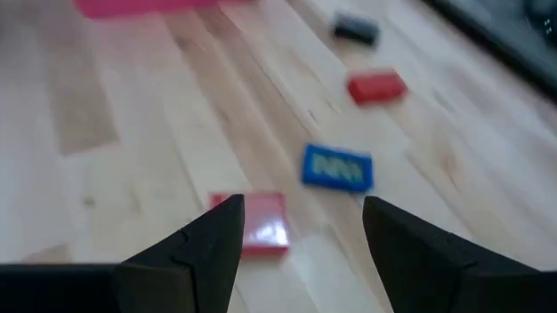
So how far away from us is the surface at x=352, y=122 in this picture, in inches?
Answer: ~11.9 in
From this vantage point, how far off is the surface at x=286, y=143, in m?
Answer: ~0.277 m
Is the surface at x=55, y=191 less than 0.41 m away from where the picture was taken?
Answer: yes
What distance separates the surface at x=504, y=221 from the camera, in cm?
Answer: ~25.9 cm
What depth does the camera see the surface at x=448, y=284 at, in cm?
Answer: ~6.1 cm
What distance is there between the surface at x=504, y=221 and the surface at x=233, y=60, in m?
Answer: ~0.317 m
